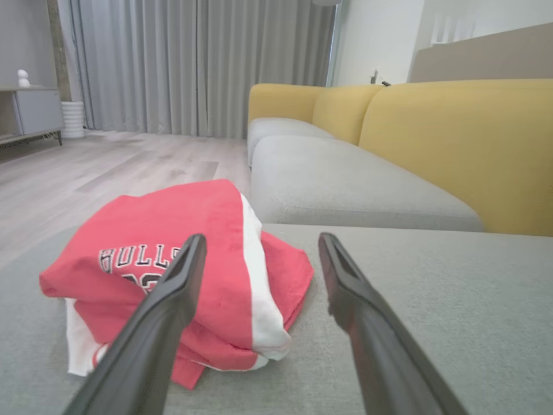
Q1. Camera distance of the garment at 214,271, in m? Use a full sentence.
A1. Relative to the camera, the garment at 214,271 sits at a depth of 0.199 m.

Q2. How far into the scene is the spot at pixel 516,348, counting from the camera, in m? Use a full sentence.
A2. The depth at the spot at pixel 516,348 is 0.240 m.

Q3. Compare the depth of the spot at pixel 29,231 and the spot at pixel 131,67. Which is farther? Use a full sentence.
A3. Ranking the spot at pixel 29,231 and the spot at pixel 131,67 by depth, the farther comes out as the spot at pixel 131,67.

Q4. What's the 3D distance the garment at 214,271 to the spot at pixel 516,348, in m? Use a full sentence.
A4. As the crow flies, the garment at 214,271 to the spot at pixel 516,348 is 0.267 m.

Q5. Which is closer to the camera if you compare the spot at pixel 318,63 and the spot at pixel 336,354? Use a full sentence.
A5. Looking at the spot at pixel 318,63 and the spot at pixel 336,354, the camera sits closer to the spot at pixel 336,354.

